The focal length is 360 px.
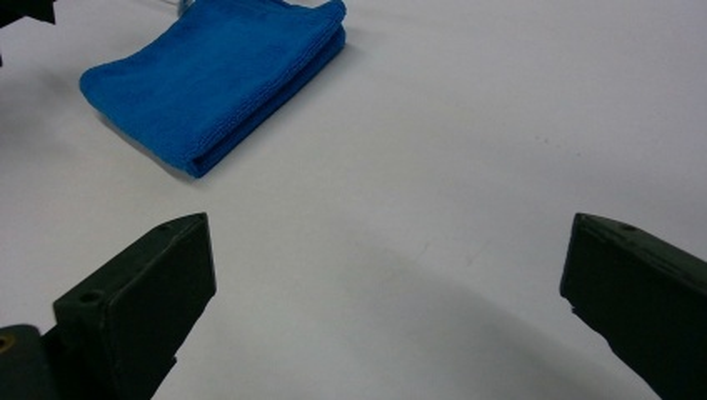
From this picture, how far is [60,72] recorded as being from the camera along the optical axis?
348 mm

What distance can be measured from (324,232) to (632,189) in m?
0.13

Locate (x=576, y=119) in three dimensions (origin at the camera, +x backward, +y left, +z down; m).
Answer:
(-0.178, -0.110, -0.040)

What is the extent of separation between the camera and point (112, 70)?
27.3 cm

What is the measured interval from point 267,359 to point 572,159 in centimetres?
15.8

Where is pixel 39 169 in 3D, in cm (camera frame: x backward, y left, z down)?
(-25.6, 22.4, -2.2)

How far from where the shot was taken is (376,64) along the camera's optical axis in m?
0.24

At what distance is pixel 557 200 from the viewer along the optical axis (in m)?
0.15

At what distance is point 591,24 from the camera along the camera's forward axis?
0.713ft

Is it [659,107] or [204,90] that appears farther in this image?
[204,90]

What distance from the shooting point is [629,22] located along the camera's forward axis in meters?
0.21

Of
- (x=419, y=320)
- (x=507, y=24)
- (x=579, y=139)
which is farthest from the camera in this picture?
(x=507, y=24)

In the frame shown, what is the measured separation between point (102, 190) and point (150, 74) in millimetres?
101

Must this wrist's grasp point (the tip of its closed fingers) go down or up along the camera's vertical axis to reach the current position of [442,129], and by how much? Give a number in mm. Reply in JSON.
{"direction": "up", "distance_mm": 44}

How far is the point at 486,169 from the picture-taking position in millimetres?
171

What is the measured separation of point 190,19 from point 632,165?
0.32 meters

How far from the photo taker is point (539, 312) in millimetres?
129

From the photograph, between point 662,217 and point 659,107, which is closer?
point 662,217

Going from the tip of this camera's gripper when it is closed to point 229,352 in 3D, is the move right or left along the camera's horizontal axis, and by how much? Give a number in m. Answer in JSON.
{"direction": "left", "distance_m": 0.058}

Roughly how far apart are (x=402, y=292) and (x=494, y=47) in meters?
0.17

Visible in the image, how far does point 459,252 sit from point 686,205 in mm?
89

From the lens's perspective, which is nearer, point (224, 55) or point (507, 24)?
point (507, 24)

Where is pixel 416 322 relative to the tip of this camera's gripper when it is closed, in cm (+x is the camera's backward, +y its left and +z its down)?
(-2.4, -1.5, 4.0)

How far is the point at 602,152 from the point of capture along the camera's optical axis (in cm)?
16.3

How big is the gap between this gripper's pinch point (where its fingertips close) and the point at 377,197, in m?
0.06

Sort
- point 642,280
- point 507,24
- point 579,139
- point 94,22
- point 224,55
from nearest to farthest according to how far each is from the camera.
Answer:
point 642,280 → point 579,139 → point 507,24 → point 224,55 → point 94,22

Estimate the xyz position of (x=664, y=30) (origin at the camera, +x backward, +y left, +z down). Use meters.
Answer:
(-0.201, -0.173, -0.094)
